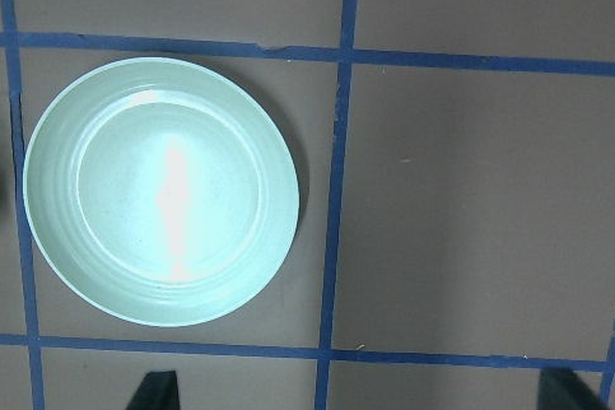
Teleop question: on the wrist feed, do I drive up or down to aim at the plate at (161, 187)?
Up
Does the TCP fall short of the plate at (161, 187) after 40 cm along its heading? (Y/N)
N
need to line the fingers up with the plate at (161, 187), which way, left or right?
Left
